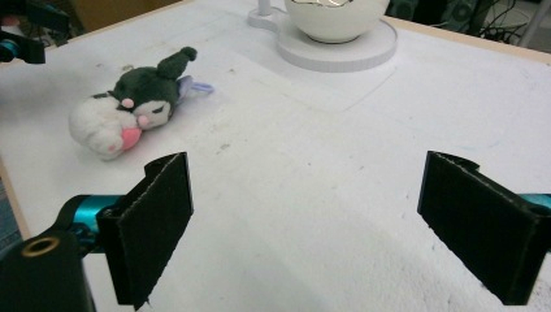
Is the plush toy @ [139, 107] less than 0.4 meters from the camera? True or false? true
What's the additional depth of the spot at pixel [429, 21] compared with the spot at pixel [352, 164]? approximately 1.261 meters
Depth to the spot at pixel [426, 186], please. approximately 0.095 meters
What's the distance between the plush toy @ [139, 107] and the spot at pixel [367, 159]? approximately 0.209 meters
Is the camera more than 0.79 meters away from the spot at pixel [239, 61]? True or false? false
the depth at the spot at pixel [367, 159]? approximately 0.241 meters
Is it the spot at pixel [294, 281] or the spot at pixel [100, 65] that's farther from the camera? the spot at pixel [100, 65]
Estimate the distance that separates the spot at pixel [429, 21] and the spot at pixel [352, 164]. approximately 1.641 meters
